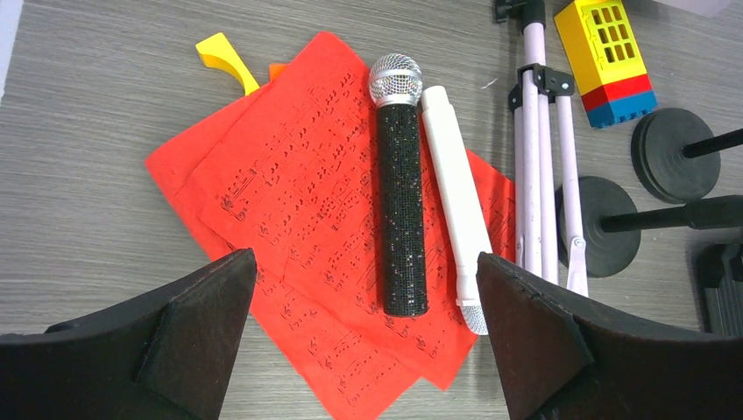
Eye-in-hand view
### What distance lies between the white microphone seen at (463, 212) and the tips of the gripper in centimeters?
Around 21.3 cm.

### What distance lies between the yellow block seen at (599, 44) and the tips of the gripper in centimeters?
Around 40.4 cm.

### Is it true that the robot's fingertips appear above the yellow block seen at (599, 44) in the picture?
No.

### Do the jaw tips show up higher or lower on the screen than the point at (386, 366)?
Higher.

